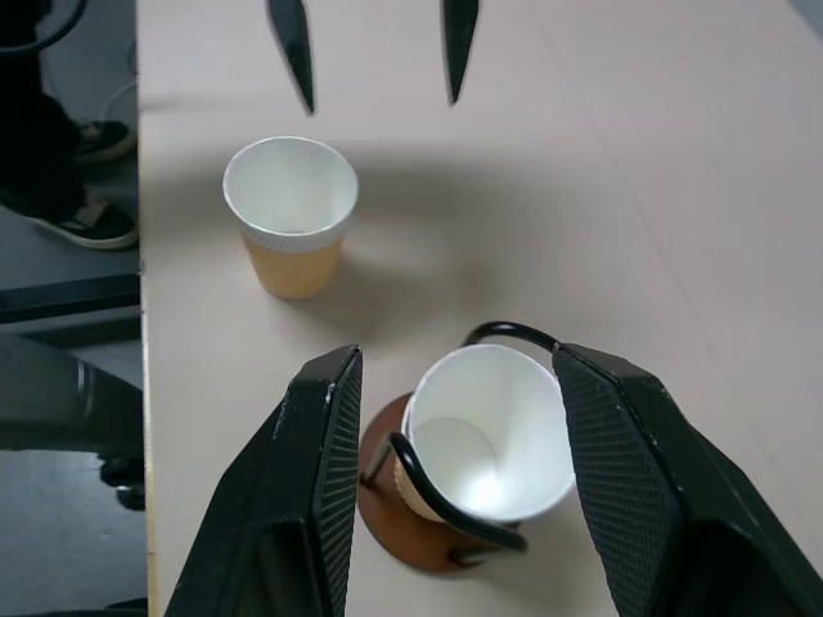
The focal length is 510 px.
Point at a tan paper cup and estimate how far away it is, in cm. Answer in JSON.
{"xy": [289, 187], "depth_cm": 32.6}
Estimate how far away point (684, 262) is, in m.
0.418
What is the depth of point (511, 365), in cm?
23.4
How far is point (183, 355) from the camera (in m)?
0.319
